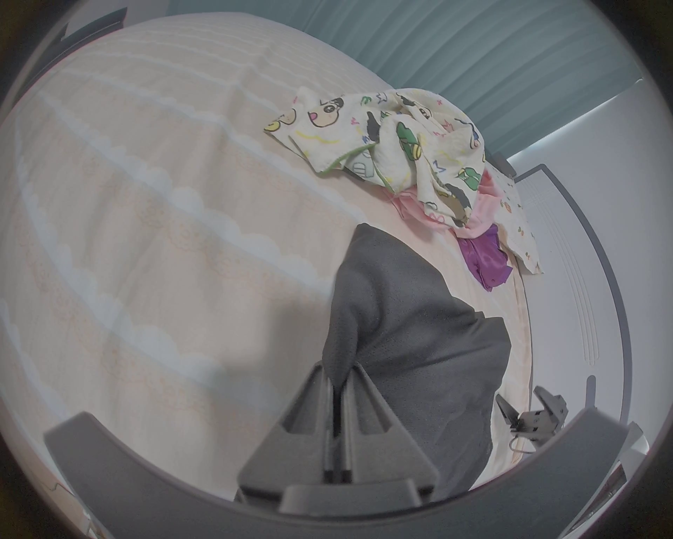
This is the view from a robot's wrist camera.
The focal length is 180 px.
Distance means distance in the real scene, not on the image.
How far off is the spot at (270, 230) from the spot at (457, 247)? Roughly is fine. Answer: around 301 millimeters
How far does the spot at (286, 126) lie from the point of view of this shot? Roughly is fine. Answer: around 138 millimeters
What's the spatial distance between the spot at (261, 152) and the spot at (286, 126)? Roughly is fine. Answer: around 39 millimeters
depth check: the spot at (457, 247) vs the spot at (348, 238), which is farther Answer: the spot at (457, 247)
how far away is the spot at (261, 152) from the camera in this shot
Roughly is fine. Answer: around 129 millimeters
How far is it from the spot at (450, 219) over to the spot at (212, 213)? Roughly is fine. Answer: around 215 millimeters
